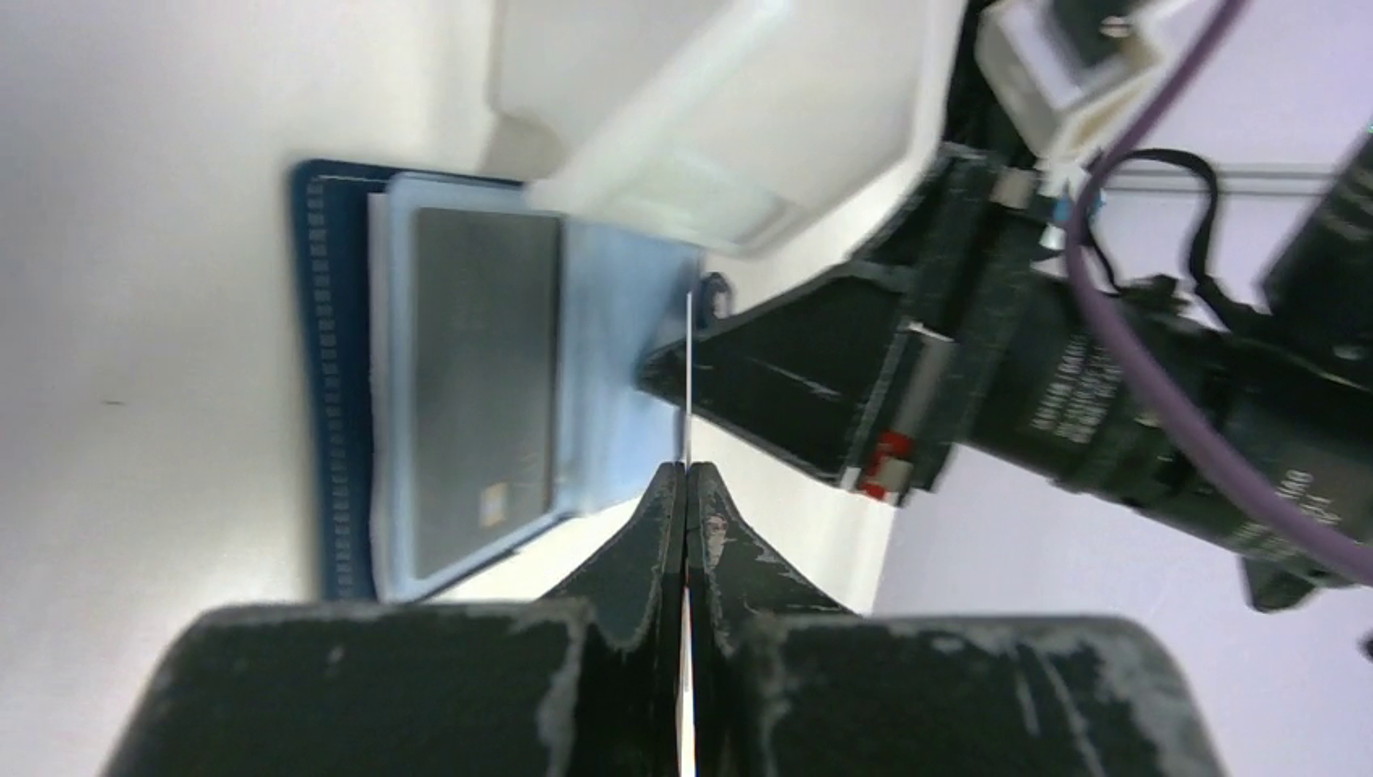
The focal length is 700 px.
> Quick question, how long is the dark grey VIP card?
around 3.5 inches
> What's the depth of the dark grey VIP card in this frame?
around 6.7 inches
